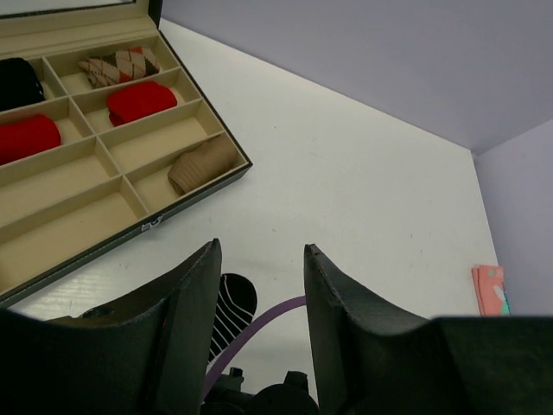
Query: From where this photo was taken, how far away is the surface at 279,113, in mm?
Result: 624mm, roughly.
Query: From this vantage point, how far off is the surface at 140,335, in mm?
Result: Its depth is about 62mm.
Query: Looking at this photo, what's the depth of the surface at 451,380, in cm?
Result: Looks like 3.2cm.
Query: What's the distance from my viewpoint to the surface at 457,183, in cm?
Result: Roughly 83.3cm from the viewpoint.
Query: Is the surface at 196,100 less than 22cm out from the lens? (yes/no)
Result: no
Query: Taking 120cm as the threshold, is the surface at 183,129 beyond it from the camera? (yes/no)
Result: no
